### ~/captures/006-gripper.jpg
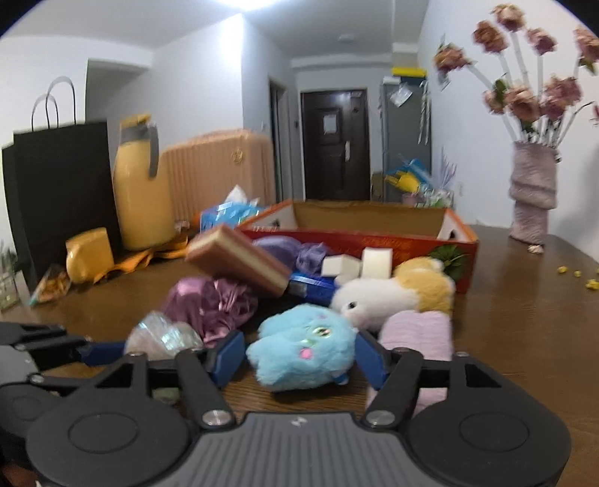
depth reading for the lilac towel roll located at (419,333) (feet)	0.6
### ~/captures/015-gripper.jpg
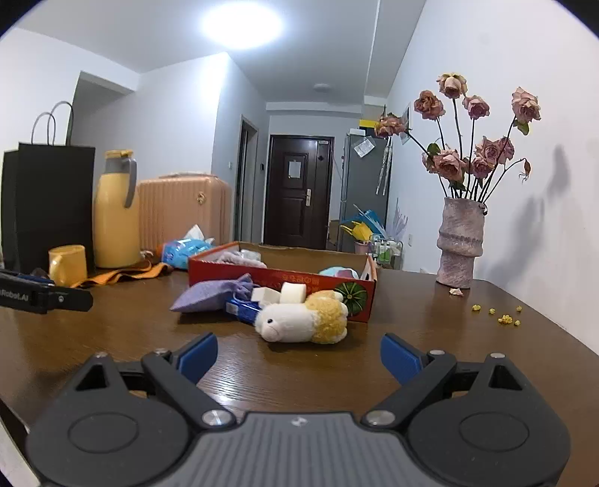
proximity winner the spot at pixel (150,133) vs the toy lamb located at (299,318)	toy lamb located at (299,318)
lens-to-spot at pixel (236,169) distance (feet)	11.7
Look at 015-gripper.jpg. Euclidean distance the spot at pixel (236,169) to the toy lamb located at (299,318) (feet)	11.9
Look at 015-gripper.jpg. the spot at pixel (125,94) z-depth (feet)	8.8
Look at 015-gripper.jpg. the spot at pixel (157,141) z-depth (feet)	9.1
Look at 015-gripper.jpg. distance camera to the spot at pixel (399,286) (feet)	2.1
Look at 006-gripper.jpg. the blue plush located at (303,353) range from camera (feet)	0.6
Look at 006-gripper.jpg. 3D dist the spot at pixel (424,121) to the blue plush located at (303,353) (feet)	10.3
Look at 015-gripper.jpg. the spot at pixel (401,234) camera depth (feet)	7.5
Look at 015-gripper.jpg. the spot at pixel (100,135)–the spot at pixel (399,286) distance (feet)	14.0
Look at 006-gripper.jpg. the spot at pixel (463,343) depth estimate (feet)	0.8
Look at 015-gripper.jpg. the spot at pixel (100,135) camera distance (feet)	9.4
